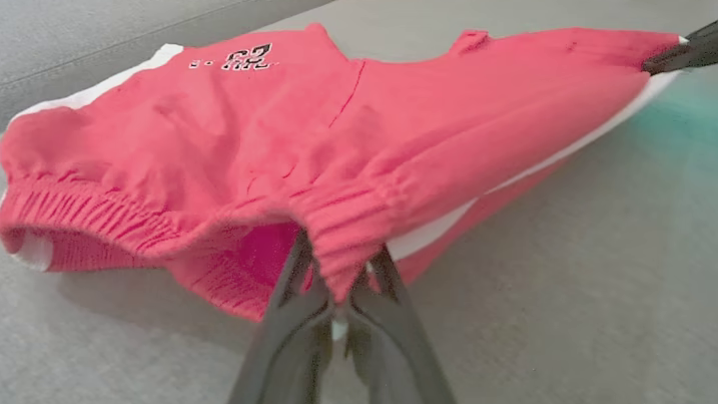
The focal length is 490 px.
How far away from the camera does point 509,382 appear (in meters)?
0.184

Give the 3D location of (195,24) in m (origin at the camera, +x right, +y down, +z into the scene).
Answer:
(-0.197, -0.214, 0.577)

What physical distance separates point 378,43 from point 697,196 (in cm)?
25.3

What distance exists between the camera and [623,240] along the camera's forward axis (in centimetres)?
24.4

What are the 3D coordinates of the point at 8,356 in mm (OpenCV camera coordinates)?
(-130, 57, 174)

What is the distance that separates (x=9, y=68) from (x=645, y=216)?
0.534 meters

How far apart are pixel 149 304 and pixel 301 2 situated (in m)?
0.592

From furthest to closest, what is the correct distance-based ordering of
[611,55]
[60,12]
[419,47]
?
[60,12] → [419,47] → [611,55]

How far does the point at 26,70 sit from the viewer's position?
453 millimetres

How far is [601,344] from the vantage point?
0.661 feet

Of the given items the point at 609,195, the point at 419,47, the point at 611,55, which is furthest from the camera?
the point at 419,47

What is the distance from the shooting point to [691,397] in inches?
7.56

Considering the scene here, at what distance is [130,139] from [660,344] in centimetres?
24.5

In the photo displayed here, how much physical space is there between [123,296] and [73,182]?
50 millimetres

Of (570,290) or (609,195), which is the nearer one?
(570,290)

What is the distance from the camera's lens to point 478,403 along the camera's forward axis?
17.7cm

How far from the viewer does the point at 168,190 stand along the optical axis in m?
0.186

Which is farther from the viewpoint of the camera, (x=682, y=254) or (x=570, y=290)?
(x=682, y=254)

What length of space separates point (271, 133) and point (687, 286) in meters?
0.209

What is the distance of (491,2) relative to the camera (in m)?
0.502

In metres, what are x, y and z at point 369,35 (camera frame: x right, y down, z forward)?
(0.009, -0.145, 0.424)

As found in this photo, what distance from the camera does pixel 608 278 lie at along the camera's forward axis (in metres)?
0.226

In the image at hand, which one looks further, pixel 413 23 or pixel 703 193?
pixel 413 23
